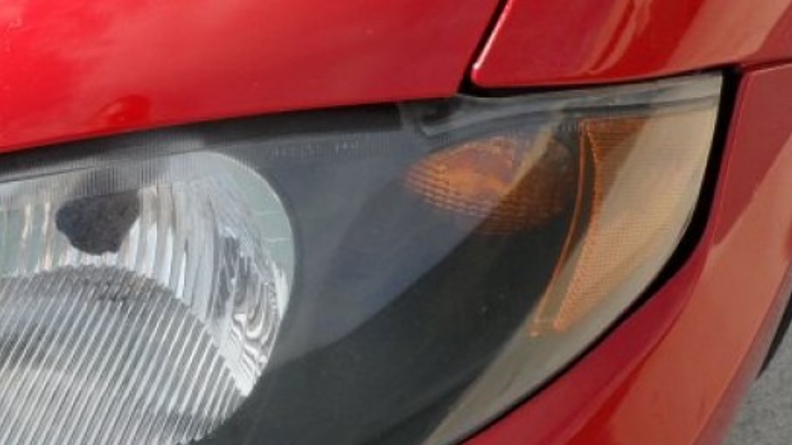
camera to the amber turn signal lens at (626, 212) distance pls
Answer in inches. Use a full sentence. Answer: The range from the camera to the amber turn signal lens at (626, 212) is 36.4 inches.
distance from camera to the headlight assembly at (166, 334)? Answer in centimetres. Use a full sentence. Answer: The headlight assembly at (166, 334) is at a depth of 89.2 centimetres.
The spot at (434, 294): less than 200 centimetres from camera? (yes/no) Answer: yes
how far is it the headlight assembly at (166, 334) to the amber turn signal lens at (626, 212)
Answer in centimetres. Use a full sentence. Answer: distance from the headlight assembly at (166, 334) to the amber turn signal lens at (626, 212) is roughly 18.7 centimetres
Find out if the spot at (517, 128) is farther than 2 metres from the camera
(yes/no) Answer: no
